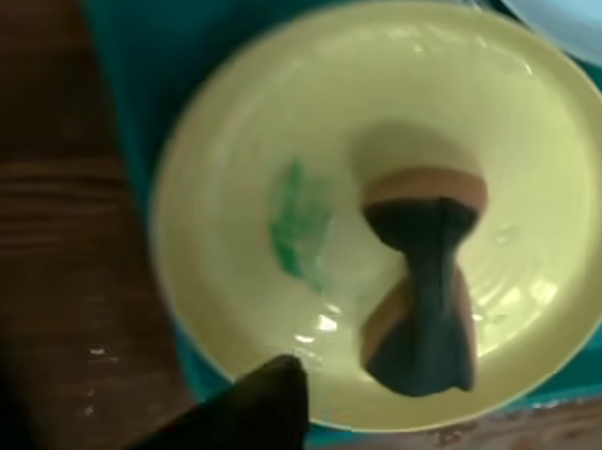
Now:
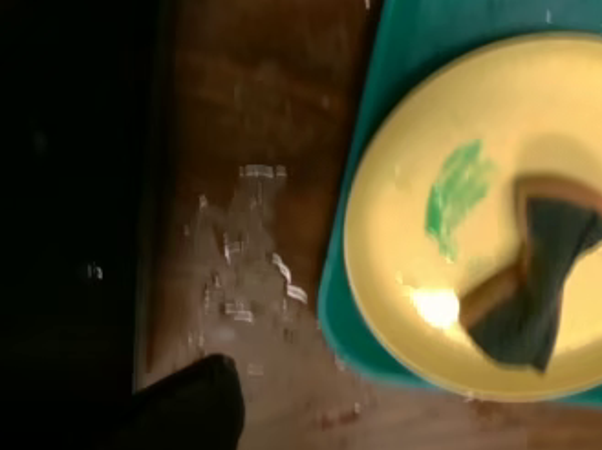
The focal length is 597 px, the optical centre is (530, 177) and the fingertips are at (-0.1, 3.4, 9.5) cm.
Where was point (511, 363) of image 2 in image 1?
[428, 393]
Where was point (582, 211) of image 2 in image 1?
[427, 206]
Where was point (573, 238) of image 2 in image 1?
[433, 239]
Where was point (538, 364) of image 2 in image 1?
[462, 385]
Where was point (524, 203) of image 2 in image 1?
[378, 212]
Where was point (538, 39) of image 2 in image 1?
[297, 24]
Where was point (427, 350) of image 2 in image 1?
[335, 404]
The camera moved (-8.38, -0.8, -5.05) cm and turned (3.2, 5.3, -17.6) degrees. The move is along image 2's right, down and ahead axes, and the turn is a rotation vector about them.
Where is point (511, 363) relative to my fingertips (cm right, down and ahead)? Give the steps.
Same point in image 1: (428, 393)
Lens distortion: small
With the camera's turn undone = (428, 393) rotated by (-3.2, -5.3, 17.6) degrees = (299, 385)
Disparity in x = 299 − 511 = -212 px
Pixels from centre = 299 − 530 = -231 px
Depth = (focal length × move right − pixels from centre × move ahead) / disparity = (597 × (-8.38) − (-231) × (-5.05)) / (-212) = (-5002.86 − 1166.55) / (-212) = -6169.41 / (-212) = 29.1 cm
Right of the camera = (x − centre x) × depth / focal length = (511 − 530) × 29.1 / 597 = -0.9 cm
Down from the camera = (y − centre y) × depth / focal length = (363 − 177) × 29.1 / 597 = 9.1 cm
Offset = (right, down, depth) − fingertips = (-0.9, 9.1, 29.1) − (-0.1, 3.4, 9.5) = (-0.8, 5.7, 19.6) cm
Would closing now pinch that exact spot? no
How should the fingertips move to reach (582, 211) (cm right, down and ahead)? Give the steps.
Same point in image 1: (427, 206)
Lens distortion: small
With the camera's turn undone = (427, 206) rotated by (-3.2, -5.3, 17.6) degrees = (360, 198)
Disparity in x = 360 − 582 = -222 px
Pixels from centre = 360 − 530 = -170 px
Depth = (focal length × move right − pixels from centre × move ahead) / disparity = (597 × (-8.38) − (-170) × (-5.05)) / (-222) = (-5002.86 − 858.5) / (-222) = -5861.36 / (-222) = 26.4 cm
Right of the camera = (x − centre x) × depth / focal length = (582 − 530) × 26.4 / 597 = 2.3 cm
Down from the camera = (y − centre y) × depth / focal length = (211 − 177) × 26.4 / 597 = 1.5 cm
Offset = (right, down, depth) − fingertips = (2.3, 1.5, 26.4) − (-0.1, 3.4, 9.5) = (2.4, -1.9, 16.9) cm
Would closing now pinch that exact spot? no
